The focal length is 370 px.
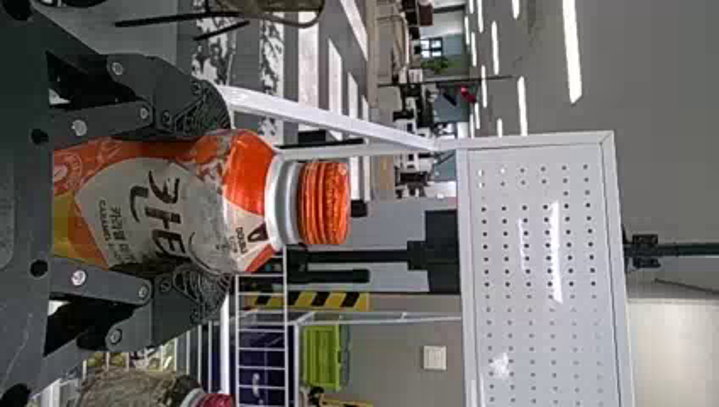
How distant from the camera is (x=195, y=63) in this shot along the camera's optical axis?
77.38 inches

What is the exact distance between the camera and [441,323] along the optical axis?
2051 millimetres

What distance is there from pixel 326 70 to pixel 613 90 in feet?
9.339

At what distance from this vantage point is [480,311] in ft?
1.530

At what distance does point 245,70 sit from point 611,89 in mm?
2979

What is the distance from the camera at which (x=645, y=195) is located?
2.619m

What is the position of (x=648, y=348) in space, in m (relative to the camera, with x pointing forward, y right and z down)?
(1.830, 1.454, 0.738)

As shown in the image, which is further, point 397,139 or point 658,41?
point 658,41

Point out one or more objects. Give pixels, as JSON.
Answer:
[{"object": "bottle", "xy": [246, 182]}]

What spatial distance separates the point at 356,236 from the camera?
2139 millimetres

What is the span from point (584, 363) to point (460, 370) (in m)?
1.744

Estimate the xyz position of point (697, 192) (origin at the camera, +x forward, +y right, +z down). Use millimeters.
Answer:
(2126, 1976, -56)

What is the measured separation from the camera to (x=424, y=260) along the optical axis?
136.7 centimetres

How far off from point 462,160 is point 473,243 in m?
0.110

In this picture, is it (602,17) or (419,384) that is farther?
(602,17)

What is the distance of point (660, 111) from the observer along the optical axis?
2.454m

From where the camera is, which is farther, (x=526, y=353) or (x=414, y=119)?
(x=414, y=119)

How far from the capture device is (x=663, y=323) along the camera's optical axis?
1824 millimetres
